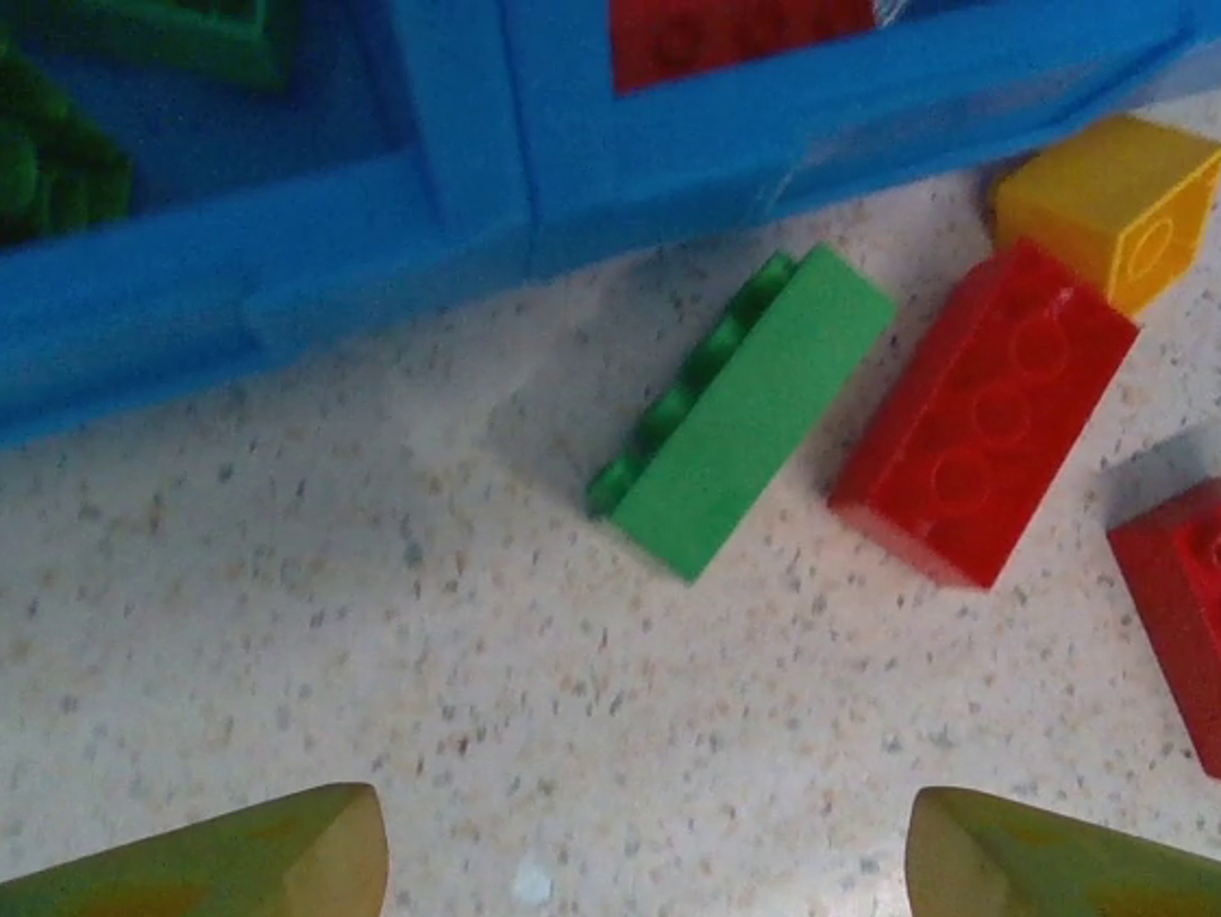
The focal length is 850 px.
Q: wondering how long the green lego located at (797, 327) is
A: 6.2 cm
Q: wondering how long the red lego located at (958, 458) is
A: 6.5 cm
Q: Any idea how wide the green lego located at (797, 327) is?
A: 2.6 cm
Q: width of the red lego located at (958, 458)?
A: 3.5 cm
